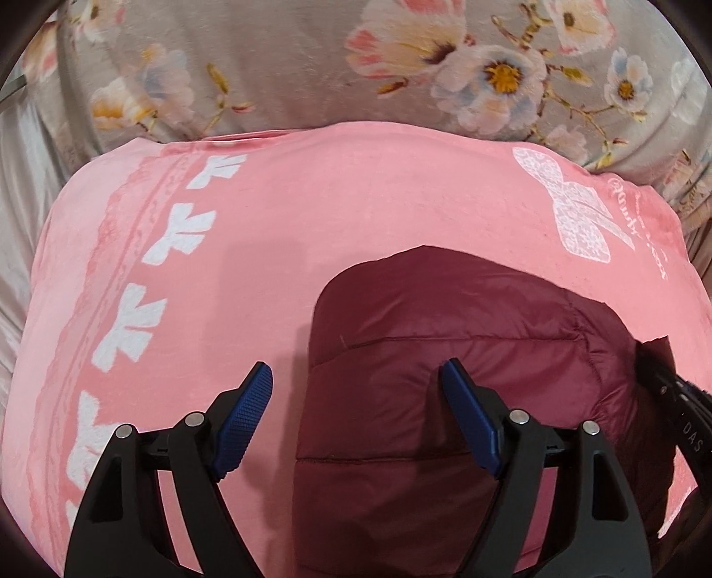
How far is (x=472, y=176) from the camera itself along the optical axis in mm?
344

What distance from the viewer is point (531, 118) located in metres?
0.368

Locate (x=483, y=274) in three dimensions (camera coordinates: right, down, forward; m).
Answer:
(0.072, -0.008, 0.143)

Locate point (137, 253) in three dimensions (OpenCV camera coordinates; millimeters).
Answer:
(-312, -51, 296)

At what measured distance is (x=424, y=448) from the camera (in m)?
0.094

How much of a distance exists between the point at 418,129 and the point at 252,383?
47.7 centimetres

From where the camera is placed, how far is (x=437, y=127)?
0.431 metres

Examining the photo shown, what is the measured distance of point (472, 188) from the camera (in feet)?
1.085

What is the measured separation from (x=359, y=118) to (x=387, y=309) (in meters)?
0.424

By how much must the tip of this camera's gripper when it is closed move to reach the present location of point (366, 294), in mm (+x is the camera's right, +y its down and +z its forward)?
(5, -32, 12)

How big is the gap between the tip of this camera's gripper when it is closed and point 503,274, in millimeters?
98

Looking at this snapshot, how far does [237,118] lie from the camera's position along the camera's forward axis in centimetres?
39.4

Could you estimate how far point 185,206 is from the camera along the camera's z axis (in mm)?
341

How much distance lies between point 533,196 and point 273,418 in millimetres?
437

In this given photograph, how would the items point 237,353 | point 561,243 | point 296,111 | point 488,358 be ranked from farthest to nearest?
point 296,111 → point 561,243 → point 237,353 → point 488,358

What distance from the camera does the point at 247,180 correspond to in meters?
0.367

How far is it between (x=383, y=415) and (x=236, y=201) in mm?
350

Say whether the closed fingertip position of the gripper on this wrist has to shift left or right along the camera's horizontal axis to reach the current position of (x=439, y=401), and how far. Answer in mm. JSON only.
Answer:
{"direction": "right", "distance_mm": 35}

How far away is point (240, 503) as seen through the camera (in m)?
0.139

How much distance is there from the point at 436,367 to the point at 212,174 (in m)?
0.443

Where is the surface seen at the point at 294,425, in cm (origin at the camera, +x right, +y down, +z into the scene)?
(-4.7, 10.4, 18.5)

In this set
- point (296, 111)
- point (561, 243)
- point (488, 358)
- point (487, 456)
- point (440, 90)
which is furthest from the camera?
point (296, 111)

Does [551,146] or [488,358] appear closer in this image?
[488,358]

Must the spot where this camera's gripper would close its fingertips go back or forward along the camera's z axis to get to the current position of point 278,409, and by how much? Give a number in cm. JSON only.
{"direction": "forward", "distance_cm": 6.1}

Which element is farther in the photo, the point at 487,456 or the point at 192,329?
the point at 192,329

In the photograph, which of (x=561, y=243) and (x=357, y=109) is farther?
(x=357, y=109)

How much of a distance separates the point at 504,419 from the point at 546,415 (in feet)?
0.186
